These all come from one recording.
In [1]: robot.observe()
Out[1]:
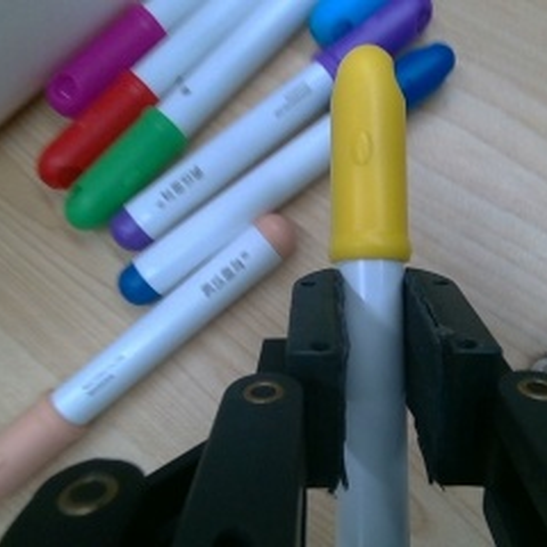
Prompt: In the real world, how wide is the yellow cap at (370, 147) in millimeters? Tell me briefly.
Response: Close to 14mm.

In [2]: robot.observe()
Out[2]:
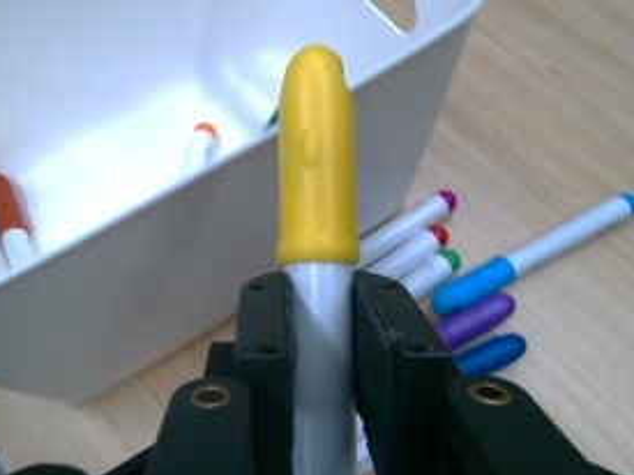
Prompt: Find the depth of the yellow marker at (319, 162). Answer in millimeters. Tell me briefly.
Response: Its depth is about 97mm.

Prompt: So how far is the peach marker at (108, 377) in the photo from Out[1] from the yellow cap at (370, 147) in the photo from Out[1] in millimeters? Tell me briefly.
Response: Approximately 103mm.

